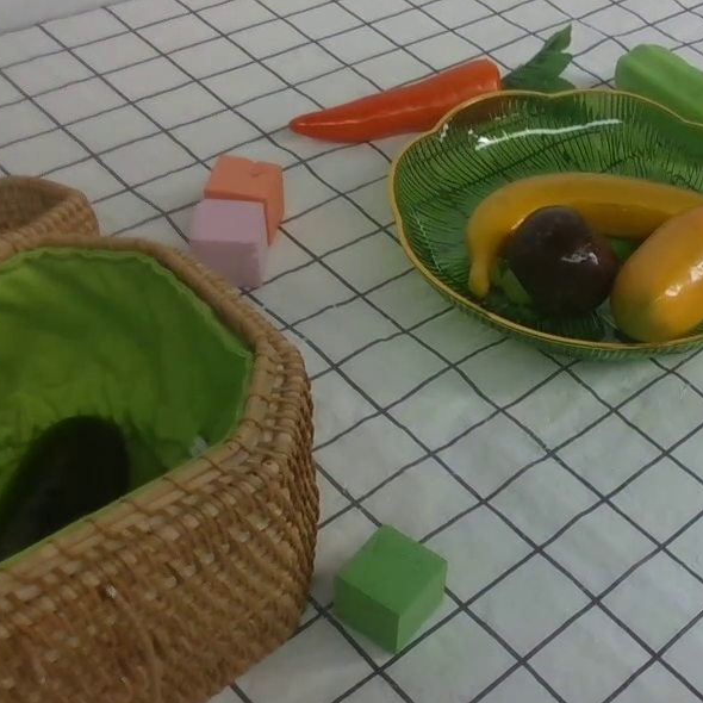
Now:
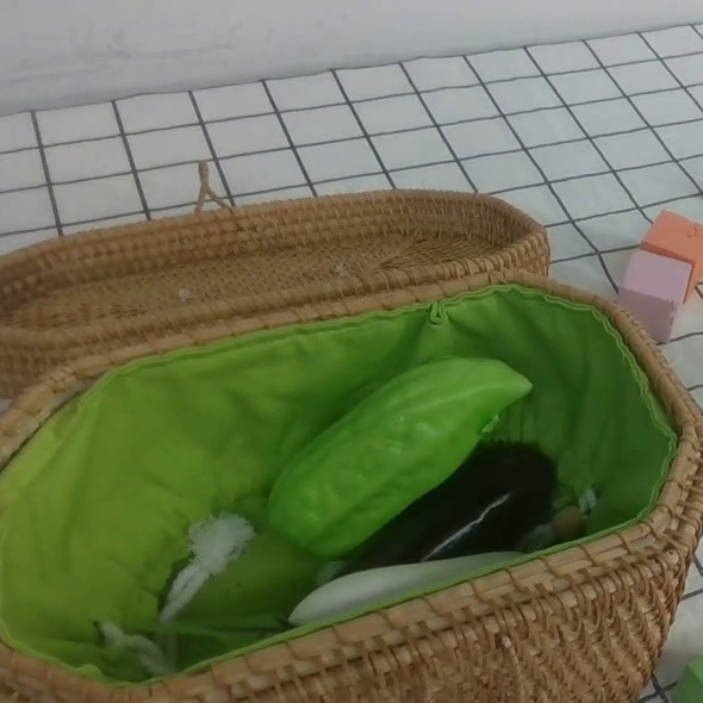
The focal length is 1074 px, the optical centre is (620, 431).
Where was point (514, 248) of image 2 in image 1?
[47, 217]
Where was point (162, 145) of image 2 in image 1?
out of view
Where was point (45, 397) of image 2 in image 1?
out of view
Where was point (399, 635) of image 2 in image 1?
out of view
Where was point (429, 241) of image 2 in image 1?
out of view
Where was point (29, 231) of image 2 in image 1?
out of view
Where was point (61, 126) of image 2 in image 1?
out of view
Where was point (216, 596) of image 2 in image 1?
out of view
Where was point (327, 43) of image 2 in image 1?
out of view
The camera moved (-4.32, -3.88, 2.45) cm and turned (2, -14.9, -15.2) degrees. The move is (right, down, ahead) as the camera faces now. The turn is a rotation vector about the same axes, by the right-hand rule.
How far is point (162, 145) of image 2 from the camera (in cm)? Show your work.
Match in image 1: out of view, so can't triangulate
Depth by eye: about 69.4 cm
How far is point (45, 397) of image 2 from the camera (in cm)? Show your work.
Match in image 1: out of view, so can't triangulate
Depth by eye: about 39.0 cm
